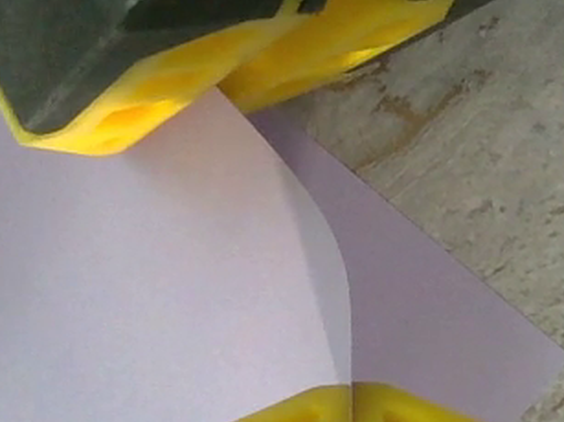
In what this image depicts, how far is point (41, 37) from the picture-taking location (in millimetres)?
78

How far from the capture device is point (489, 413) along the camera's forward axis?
0.137 meters

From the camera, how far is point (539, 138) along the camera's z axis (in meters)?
0.136

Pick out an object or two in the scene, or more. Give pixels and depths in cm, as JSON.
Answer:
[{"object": "sheet", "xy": [70, 263], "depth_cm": 15.9}]

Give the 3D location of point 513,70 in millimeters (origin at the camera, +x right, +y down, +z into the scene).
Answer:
(46, -28, 138)

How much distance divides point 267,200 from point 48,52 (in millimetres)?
71

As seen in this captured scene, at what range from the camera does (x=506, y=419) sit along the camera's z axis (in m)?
0.136

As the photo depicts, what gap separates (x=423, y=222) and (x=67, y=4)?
89 millimetres

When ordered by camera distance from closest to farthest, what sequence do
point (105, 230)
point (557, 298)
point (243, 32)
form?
point (243, 32), point (557, 298), point (105, 230)

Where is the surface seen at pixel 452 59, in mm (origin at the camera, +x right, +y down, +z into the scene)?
(34, -31, 142)

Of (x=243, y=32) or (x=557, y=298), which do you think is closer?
(x=243, y=32)

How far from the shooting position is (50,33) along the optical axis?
2.99 inches

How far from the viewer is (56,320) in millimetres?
161

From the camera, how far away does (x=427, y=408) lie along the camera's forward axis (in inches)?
3.28

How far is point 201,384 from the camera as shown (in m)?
0.149

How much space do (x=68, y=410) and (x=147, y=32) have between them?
0.115m

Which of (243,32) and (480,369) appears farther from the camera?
(480,369)

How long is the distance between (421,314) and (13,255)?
0.090 metres
